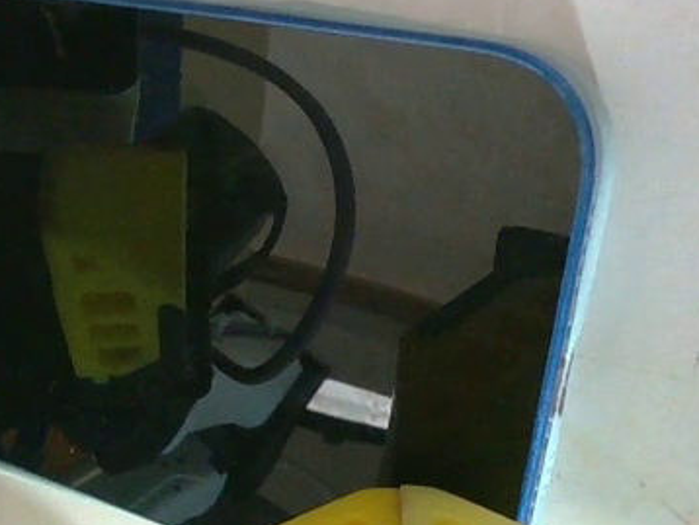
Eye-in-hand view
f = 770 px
how far away is point [553, 414] from the camera in this shot
A rough figure will do.
From the viewpoint of this photo, point [553, 414] is 10 cm away.
Can you measure point [81, 61] to point [645, 385]? A rough figure will do.
In the real scene, point [81, 61] and point [645, 385] are separated by 9 cm, point to point.
From this vantage point, how far off is point [325, 102]? A rough figure will do.
The estimated depth of point [325, 102] from the camera is 10 cm.
Looking at this photo, what's the depth of point [24, 416]? A rough figure will do.
Measured from the camera, point [24, 416] is 13 cm away.
the depth at point [440, 110]? A rough figure will do.
The z-distance from the camera to point [440, 110] is 10 cm.
Give me the range from the camera to point [645, 385]. A rough figure will do.
In camera coordinates, point [645, 385] has a depth of 9 cm.
Compute the depth of point [81, 61] in camera coordinates. A rough figure will do.
The depth of point [81, 61] is 11 cm.
distance camera point [258, 51]
A rough figure will do.
Point [258, 51] has a depth from the camera of 10 cm.
